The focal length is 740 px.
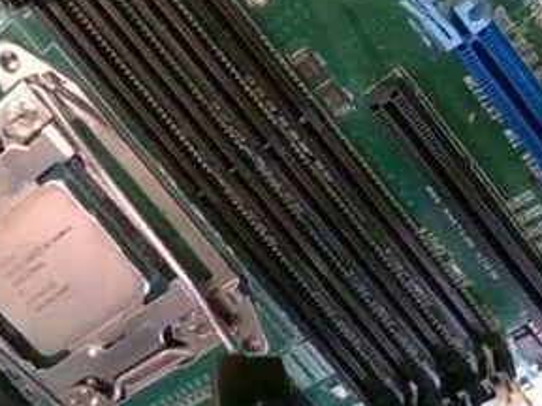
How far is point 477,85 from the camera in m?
0.163

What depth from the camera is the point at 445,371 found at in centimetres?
18.7

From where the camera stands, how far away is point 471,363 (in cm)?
18.9

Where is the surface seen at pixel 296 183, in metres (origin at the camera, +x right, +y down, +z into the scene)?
(0.006, -0.005, 0.173)

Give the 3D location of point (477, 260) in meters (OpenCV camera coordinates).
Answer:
(0.048, 0.013, 0.180)

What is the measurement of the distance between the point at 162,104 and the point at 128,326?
0.062 meters

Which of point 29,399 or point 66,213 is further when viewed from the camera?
point 29,399

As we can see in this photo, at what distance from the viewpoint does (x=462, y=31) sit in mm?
147

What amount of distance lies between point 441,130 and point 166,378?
10.1cm

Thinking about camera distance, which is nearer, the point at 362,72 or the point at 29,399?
the point at 362,72

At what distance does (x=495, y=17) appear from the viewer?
155 millimetres

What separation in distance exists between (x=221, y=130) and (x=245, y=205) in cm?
2.0

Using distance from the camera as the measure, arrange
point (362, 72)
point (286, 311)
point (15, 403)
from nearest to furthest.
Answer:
point (362, 72)
point (286, 311)
point (15, 403)

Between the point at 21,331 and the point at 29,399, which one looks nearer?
the point at 21,331

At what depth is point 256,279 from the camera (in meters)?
0.189

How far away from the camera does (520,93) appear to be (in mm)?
152

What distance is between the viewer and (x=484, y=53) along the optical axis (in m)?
0.151

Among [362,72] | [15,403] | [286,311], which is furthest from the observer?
[15,403]

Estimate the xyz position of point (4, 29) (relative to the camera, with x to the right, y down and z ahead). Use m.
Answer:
(-0.065, -0.043, 0.174)

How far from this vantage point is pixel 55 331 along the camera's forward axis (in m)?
0.199

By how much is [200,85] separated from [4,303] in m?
0.083

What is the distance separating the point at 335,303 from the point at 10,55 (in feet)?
0.331

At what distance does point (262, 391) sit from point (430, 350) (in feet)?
0.207
